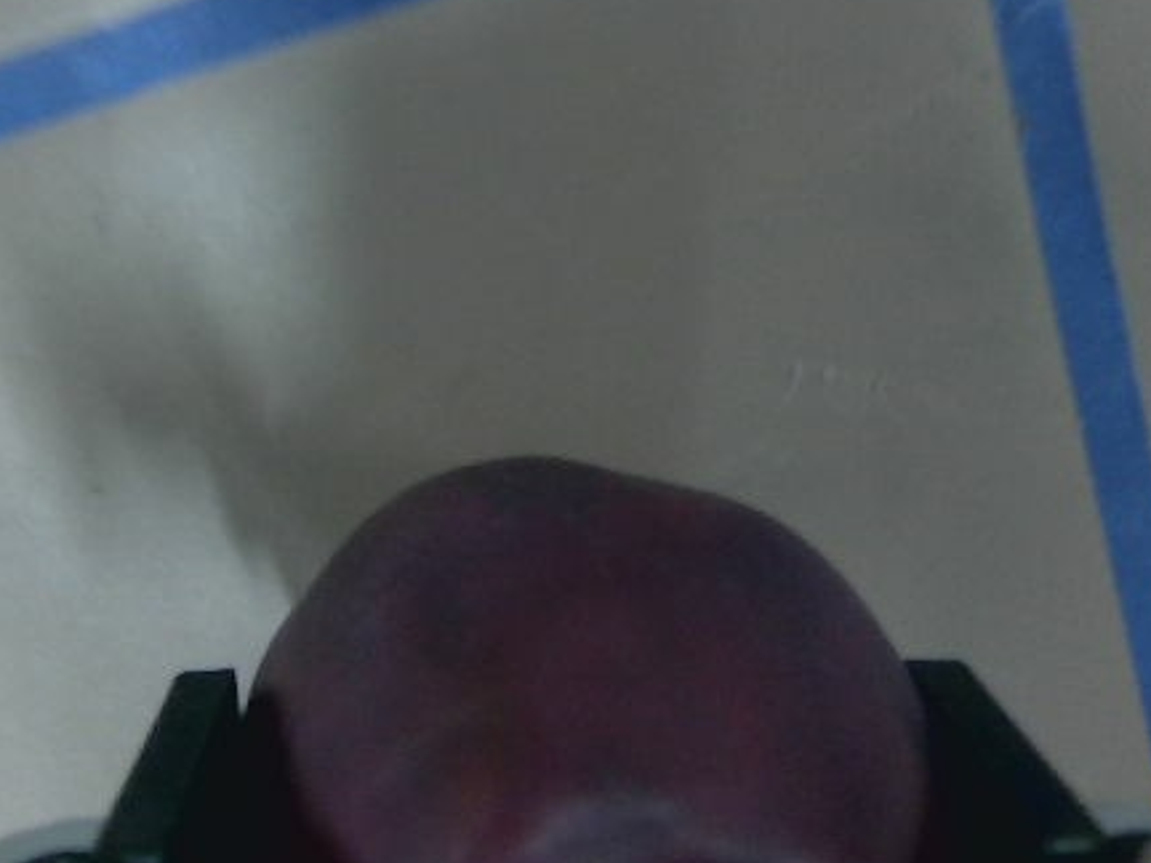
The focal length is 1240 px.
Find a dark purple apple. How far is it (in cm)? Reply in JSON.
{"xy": [563, 677], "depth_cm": 12.5}
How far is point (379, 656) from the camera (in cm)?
13.4
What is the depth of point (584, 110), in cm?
16.9
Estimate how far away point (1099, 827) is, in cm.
11.2
